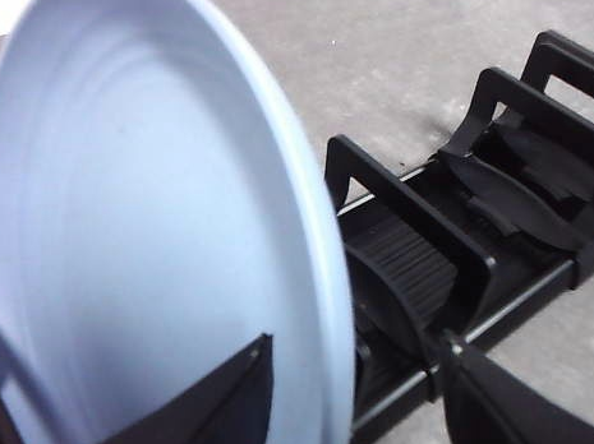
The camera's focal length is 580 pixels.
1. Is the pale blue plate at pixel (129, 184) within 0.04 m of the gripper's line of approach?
no
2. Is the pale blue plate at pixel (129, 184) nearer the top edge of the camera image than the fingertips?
Yes.
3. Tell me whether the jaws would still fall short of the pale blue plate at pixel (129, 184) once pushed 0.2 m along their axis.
no
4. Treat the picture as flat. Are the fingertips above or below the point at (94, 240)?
The fingertips appear below the point at (94, 240) in the picture.
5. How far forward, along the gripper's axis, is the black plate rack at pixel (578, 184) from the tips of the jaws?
Roughly 21.4 cm ahead of the tips.
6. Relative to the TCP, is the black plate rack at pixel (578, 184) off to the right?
yes
